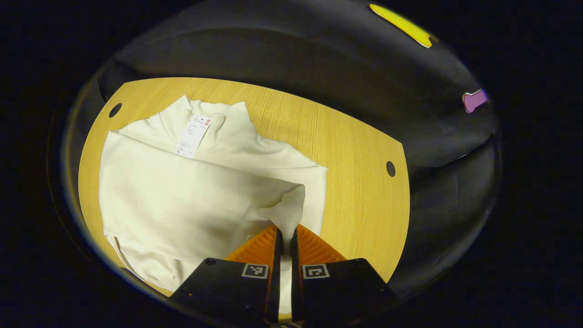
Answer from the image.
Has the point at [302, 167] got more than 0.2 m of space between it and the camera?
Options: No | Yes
Yes
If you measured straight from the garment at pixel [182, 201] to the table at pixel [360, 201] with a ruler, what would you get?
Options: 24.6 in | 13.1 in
13.1 in
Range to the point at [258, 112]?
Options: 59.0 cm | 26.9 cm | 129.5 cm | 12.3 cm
26.9 cm
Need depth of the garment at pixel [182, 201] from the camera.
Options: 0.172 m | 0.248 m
0.172 m
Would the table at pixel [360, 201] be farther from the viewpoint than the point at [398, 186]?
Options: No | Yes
No
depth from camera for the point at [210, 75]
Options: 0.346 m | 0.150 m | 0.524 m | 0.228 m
0.228 m
